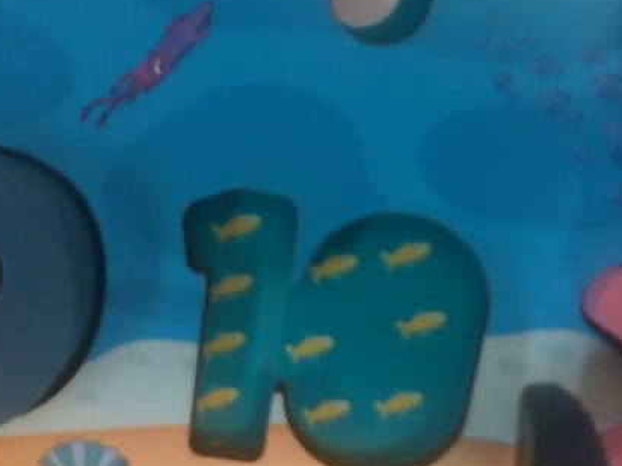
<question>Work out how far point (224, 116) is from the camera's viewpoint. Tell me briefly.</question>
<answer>I'd say 11.9 centimetres.</answer>
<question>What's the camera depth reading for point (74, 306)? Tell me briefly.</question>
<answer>Depth: 12.1 centimetres.</answer>
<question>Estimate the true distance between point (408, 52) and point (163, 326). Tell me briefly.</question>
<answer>My estimate is 5.0 centimetres.</answer>
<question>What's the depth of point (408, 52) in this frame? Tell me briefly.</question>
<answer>Its depth is about 11.5 centimetres.</answer>
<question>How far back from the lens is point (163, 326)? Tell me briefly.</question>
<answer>Around 12.7 centimetres.</answer>
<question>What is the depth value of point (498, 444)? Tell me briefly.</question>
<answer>12.8 centimetres from the camera.</answer>
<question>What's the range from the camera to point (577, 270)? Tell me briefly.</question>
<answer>The camera is 12.1 centimetres from point (577, 270).</answer>
